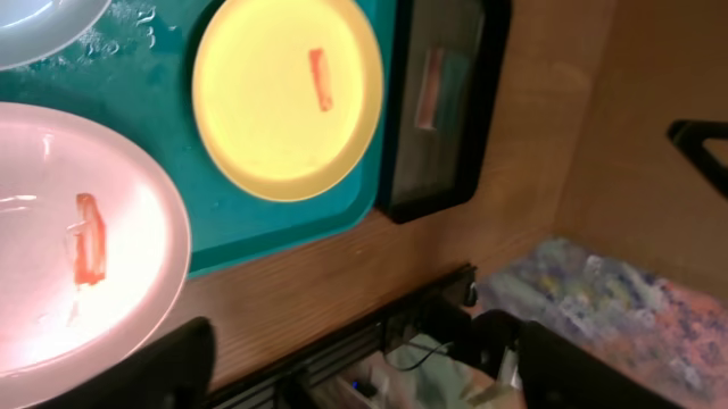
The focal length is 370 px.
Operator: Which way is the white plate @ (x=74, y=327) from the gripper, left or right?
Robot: Left
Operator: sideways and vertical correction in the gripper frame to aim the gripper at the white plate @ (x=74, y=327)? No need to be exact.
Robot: Left 20 centimetres and down 12 centimetres
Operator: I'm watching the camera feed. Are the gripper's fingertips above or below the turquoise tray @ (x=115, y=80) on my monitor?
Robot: Below
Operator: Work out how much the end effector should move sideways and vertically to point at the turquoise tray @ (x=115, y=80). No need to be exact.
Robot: Left 16 centimetres and up 4 centimetres
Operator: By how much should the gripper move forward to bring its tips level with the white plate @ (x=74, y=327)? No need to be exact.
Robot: ~12 centimetres
